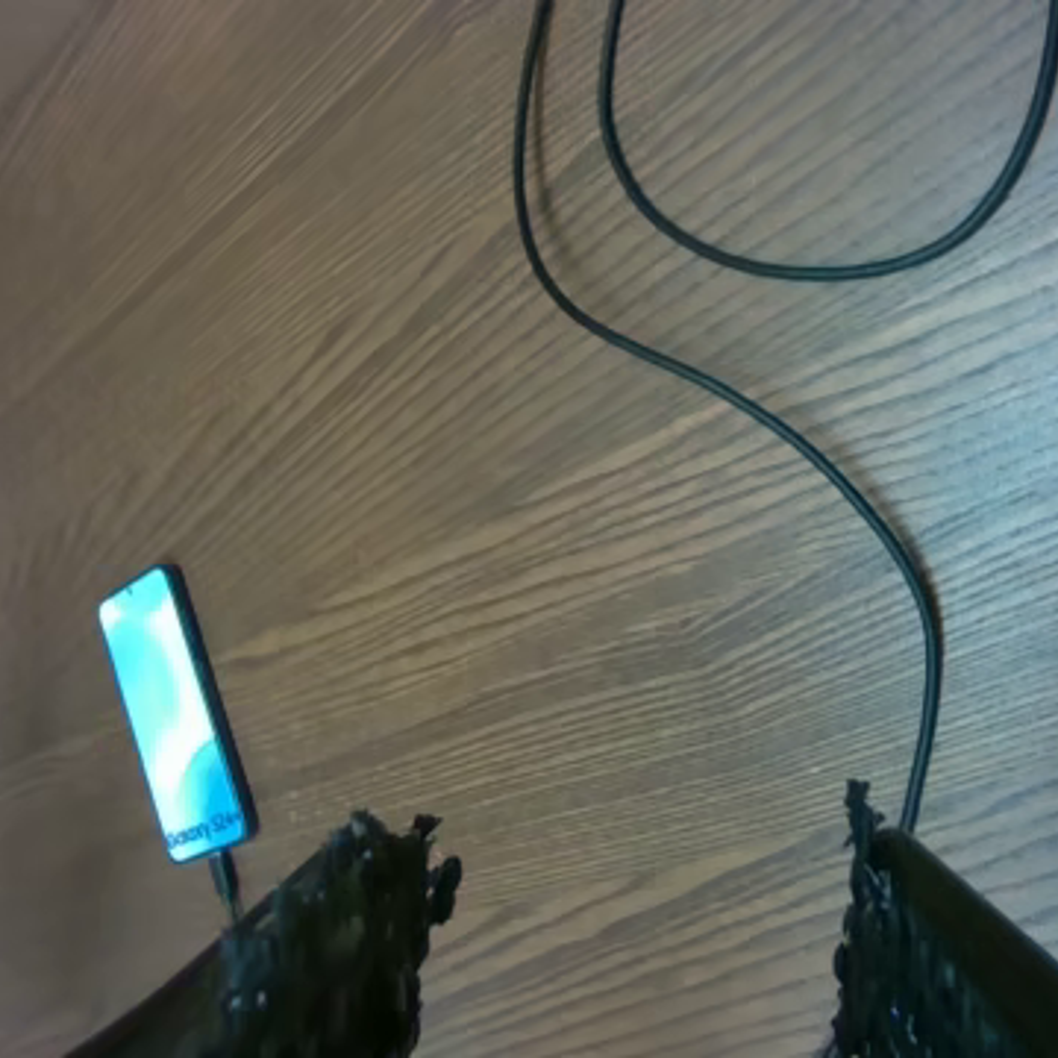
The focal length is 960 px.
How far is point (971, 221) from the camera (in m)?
0.314
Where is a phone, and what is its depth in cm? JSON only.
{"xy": [148, 627], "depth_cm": 53.3}
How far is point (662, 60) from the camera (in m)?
0.367
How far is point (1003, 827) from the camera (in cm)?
32.1
